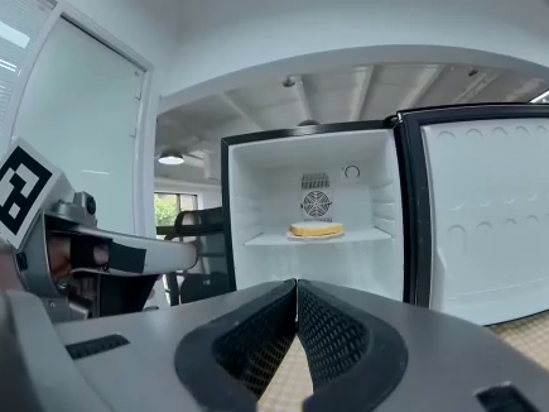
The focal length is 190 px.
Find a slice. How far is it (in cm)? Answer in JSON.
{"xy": [316, 229], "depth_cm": 43.9}
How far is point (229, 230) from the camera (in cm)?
41.8
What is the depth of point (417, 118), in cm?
31.9
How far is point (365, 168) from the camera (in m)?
0.581
